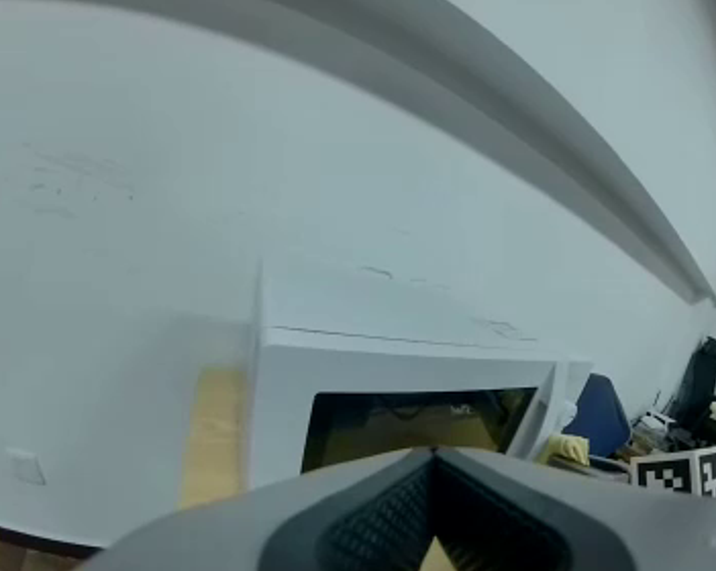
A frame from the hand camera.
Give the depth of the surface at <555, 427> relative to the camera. approx. 13 inches
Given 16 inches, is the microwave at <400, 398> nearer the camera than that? yes
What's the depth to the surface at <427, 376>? approx. 10 inches
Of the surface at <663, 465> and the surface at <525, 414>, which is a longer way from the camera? the surface at <525, 414>
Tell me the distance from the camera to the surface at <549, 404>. approx. 12 inches
